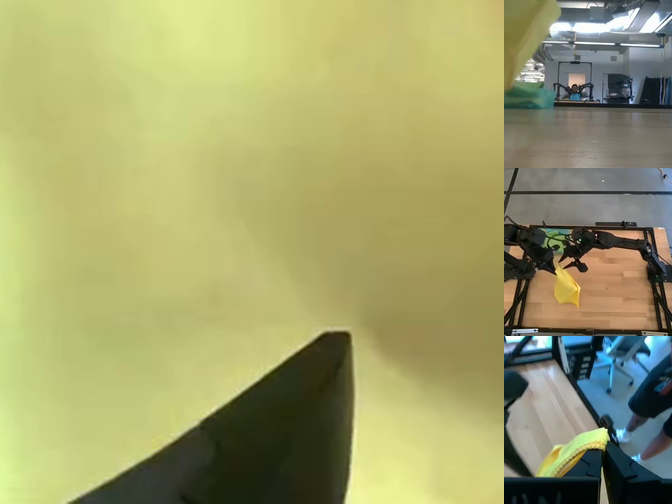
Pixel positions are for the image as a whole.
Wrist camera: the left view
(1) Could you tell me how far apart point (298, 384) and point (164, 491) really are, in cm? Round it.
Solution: approx. 3 centimeters
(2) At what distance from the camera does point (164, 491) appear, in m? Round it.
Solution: approx. 0.07 meters
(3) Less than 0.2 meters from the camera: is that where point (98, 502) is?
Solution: yes
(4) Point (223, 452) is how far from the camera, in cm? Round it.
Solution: approx. 7 centimeters
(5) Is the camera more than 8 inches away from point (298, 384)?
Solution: no
